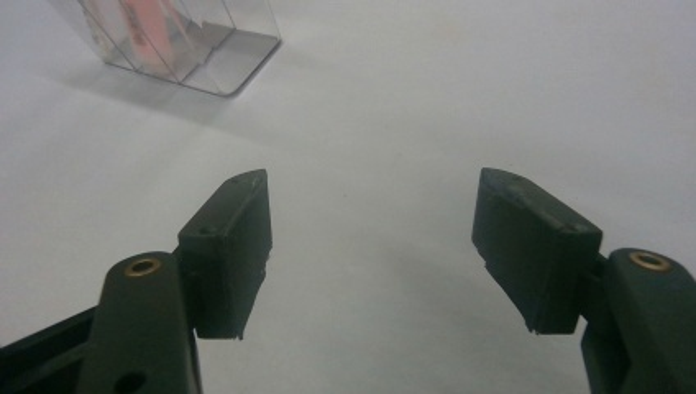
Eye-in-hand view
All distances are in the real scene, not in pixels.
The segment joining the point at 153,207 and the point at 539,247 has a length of 0.169 m.
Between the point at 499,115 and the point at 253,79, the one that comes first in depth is the point at 499,115.
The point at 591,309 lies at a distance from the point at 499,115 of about 0.124 m.
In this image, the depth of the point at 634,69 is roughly 0.175 m.
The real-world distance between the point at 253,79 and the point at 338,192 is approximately 0.102 m.
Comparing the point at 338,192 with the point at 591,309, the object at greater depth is the point at 338,192.
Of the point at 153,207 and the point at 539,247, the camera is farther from the point at 153,207.
